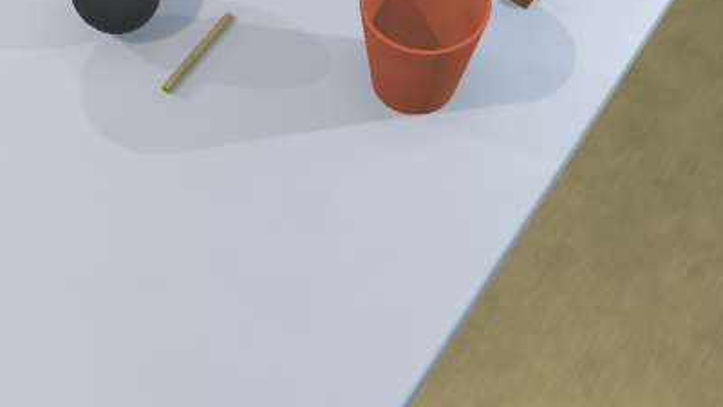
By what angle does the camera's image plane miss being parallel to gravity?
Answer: About 61°
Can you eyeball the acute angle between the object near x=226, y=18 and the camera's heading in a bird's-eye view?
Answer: About 27°
